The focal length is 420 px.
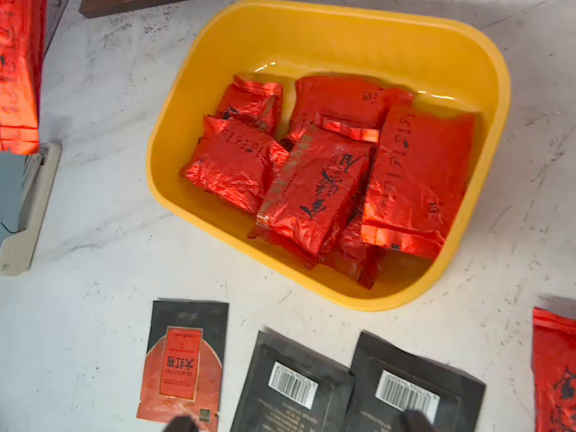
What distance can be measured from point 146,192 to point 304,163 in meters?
0.206

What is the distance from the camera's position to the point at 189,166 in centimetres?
33.4

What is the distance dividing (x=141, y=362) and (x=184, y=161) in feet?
0.551

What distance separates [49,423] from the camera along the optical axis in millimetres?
408

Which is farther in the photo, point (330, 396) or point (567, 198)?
point (330, 396)

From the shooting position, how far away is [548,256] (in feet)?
0.797

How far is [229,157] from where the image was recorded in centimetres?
31.6

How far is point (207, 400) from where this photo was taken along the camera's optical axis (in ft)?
1.074

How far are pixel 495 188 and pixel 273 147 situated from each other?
15.3cm

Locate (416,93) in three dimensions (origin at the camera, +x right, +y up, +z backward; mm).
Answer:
(93, 84, -300)

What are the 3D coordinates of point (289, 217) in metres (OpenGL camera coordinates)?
(0.001, -0.001, -0.267)

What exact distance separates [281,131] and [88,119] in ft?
0.920

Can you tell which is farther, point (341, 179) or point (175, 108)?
point (175, 108)

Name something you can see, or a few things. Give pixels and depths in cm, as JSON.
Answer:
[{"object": "yellow storage box", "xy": [348, 13], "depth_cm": 26.7}]

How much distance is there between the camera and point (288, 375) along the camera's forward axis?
0.297 meters

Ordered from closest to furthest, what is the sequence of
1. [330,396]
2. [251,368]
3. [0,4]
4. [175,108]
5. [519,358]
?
[0,4] → [519,358] → [330,396] → [251,368] → [175,108]

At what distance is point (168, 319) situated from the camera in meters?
0.363

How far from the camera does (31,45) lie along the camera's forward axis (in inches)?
8.10
